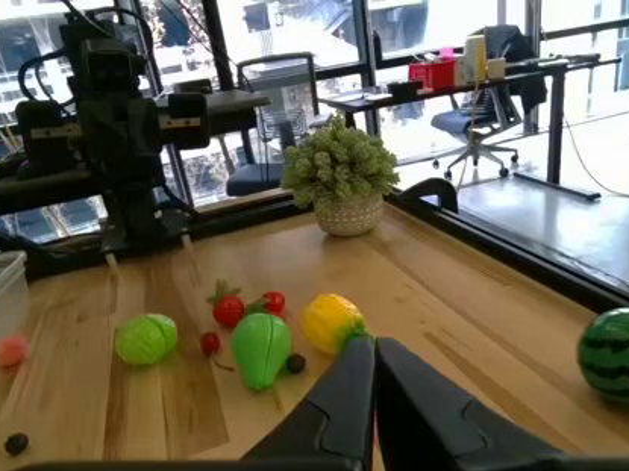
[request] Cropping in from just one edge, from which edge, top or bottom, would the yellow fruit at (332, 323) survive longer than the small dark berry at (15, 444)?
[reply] bottom
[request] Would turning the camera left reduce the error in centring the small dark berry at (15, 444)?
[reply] yes
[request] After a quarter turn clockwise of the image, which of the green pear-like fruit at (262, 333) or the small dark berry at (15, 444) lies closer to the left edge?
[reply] the small dark berry
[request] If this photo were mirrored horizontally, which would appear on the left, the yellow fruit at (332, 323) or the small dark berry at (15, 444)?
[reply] the yellow fruit
